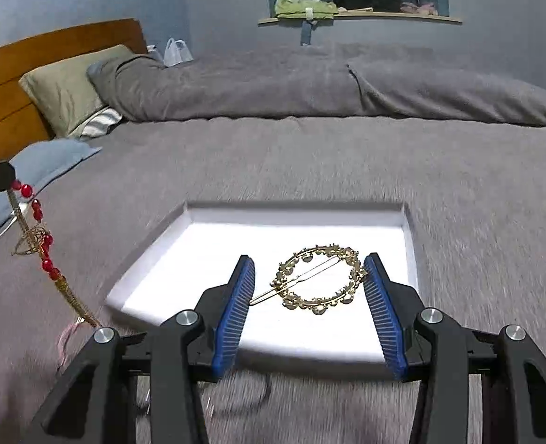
<question>How much distance separates the camera from pixel 213,97? (Unit: inches)</question>
<answer>33.2</answer>
<question>How much distance separates the camera from pixel 393,352? (Unit: inches)</question>
<answer>2.9</answer>
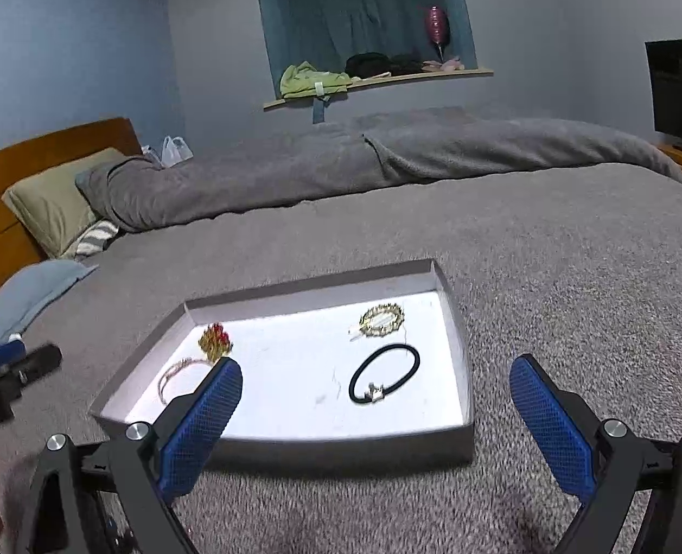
<question>How much distance separates the camera from pixel 408,445? (Unit: inches)</question>
<answer>5.8</answer>
<question>How much distance separates the camera from pixel 155,381? (Unit: inches)</question>
<answer>11.5</answer>
